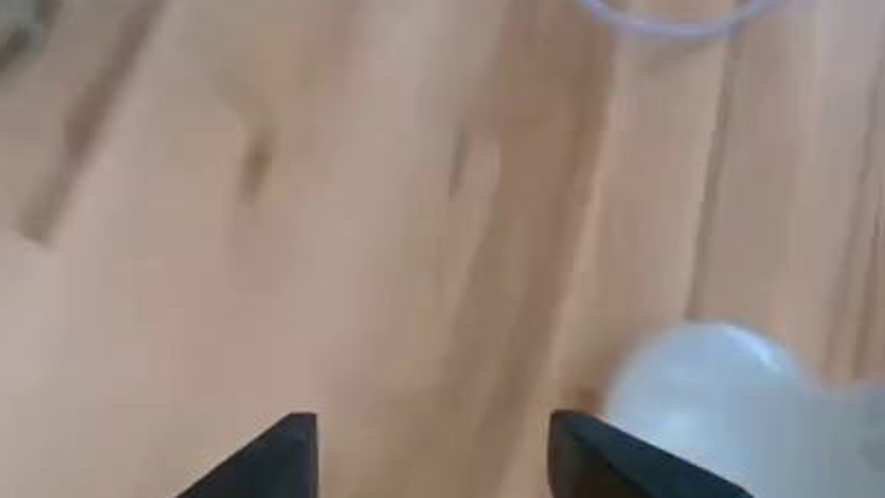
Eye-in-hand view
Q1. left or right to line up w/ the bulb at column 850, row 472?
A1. It's right for the bulb at column 850, row 472.

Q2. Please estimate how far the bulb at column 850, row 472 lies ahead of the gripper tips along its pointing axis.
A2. Roughly 0.158 m.

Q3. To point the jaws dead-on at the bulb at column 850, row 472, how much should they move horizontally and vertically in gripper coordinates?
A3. Move the gripper 0.189 m right and 0.102 m down.

